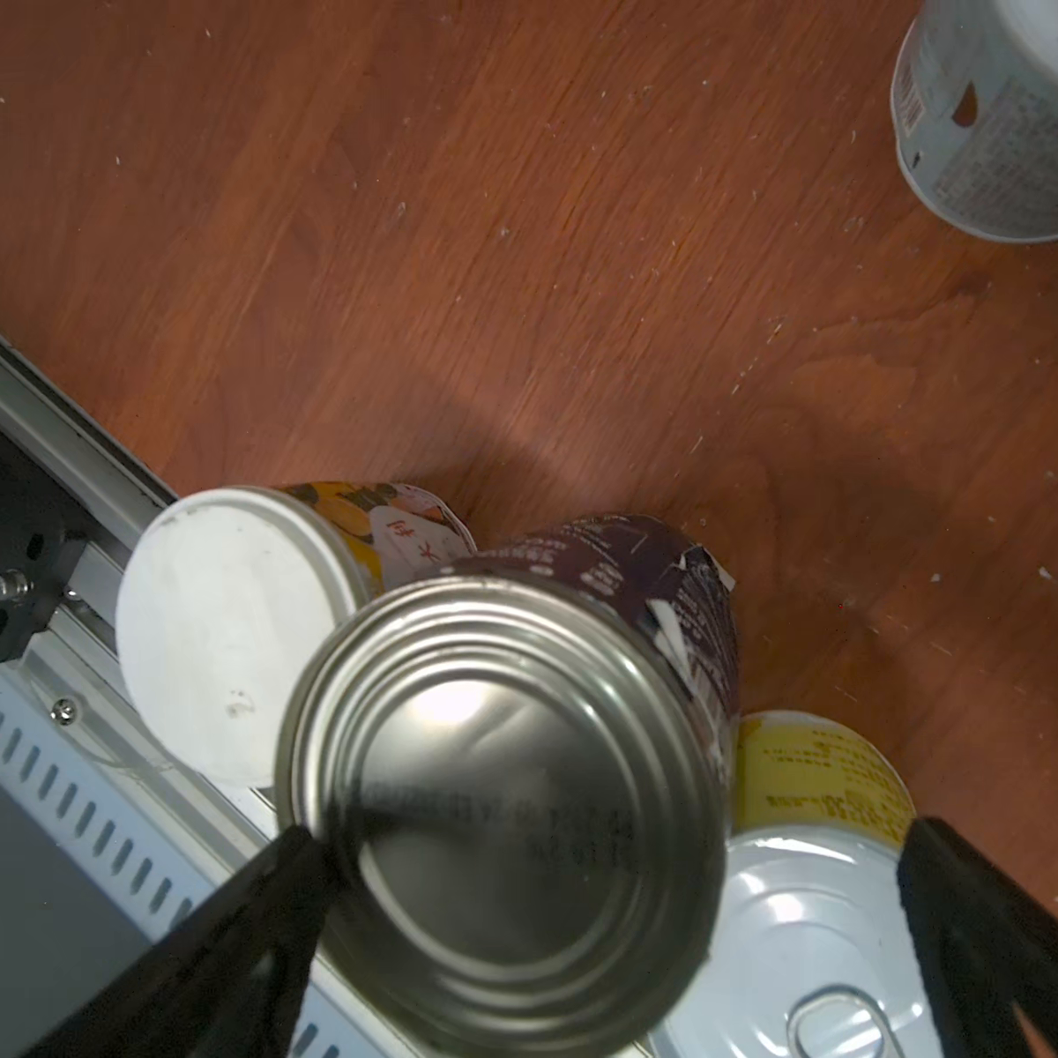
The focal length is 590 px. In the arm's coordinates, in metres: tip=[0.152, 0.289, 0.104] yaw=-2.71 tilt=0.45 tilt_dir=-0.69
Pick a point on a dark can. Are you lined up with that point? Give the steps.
Dark can: pixel (505, 805)
Spot straight below the gripper: (603, 855)
Gap right in the image ≈ -0.013 m
Gap up in the image ≈ 0.010 m
Image right, in the arm's axes = (cos(yaw), sin(yaw)) = (cos(-2.71), sin(-2.71)) = (-0.908, -0.418)
Image up, in the arm's axes = (-sin(yaw), cos(yaw)) = (0.418, -0.908)
Move = gap right × image right + gap up × image up = -0.013 × (-0.908, -0.418) + 0.010 × (0.418, -0.908) = (0.016, -0.004) m
Target = tip + move = (0.152, 0.289) + (0.016, -0.004) = (0.168, 0.285) m
Distance to move = √(0.016² + (-0.004)²) = 0.016 m
Lined up (within 0.02 m)? 0.016 < 0.02, so yes
